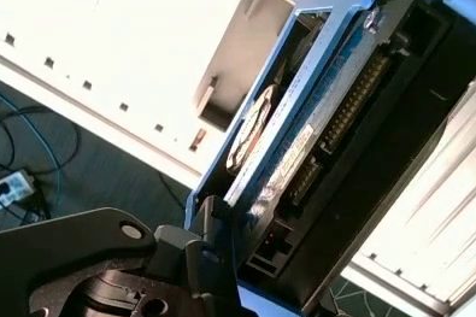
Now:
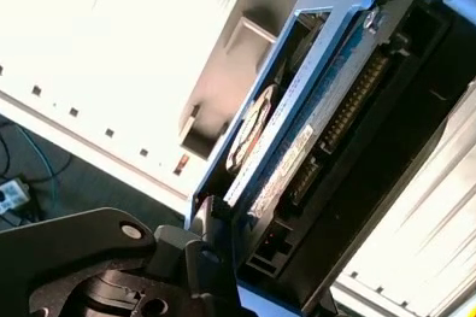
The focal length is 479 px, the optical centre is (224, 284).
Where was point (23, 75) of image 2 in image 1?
[36, 48]
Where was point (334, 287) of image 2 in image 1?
[351, 271]
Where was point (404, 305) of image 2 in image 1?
[423, 288]
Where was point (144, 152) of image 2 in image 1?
[158, 127]
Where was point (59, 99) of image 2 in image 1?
[73, 71]
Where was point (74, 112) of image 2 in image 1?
[87, 85]
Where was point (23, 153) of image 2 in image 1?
[28, 144]
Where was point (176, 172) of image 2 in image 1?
[192, 149]
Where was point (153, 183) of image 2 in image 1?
[168, 160]
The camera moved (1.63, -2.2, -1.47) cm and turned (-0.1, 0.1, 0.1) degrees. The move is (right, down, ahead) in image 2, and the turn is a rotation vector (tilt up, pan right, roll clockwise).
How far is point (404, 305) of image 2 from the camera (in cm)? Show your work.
In image 1: (423, 288)
Lens distortion: small
Corrected for the turn = (423, 288) rotated by (0.1, -0.1, -0.1) degrees = (422, 287)
Parallax in x = 422 - 404 = 18 px
Pixels from centre = 422 - 224 = 198 px
Depth = (focal length × move right - pixels from centre × move ahead) / parallax = (479 × 1.63 - 198 × (-1.47)) / 18 = (780.77 - (-291.06)) / 18 = 1071.83 / 18 = 59.5 cm
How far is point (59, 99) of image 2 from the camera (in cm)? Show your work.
In image 1: (73, 71)
Lens distortion: small
Corrected for the turn = (73, 71) rotated by (0.1, -0.1, -0.1) degrees = (72, 70)
Parallax in y = 70 - 99 = -29 px
Pixels from centre = 70 - 284 = -214 px
Depth = (focal length × move down - pixels from centre × move ahead) / parallax = (479 × (-2.2) - (-214) × (-1.47)) / (-29) = (-1053.8 - 314.58) / (-29) = -1368.38 / (-29) = 47.2 cm
